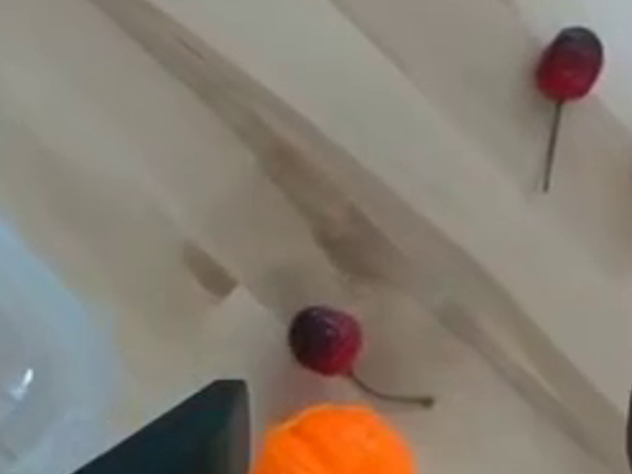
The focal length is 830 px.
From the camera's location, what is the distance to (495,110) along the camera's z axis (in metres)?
0.283

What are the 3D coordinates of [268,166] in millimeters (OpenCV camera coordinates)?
(-15, -23, 274)

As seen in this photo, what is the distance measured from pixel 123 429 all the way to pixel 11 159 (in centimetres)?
9.1

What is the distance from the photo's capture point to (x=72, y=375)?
262mm

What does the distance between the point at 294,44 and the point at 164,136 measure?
52mm

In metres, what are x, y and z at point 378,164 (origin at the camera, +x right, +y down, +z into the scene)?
(0.021, -0.024, 0.277)

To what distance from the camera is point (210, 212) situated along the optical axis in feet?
0.891

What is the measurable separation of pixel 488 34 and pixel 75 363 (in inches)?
6.84

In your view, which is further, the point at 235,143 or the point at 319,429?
the point at 235,143

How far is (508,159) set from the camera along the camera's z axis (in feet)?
0.923

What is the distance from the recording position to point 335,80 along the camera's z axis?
279mm

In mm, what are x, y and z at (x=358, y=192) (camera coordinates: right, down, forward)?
(14, -15, 276)

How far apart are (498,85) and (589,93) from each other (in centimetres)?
3.3

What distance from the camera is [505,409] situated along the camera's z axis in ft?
0.893

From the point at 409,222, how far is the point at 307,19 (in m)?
0.076

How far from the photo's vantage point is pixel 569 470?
0.272 m

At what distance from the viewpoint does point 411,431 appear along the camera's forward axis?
10.59 inches

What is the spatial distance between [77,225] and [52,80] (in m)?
0.047

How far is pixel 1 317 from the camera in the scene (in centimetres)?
26.2
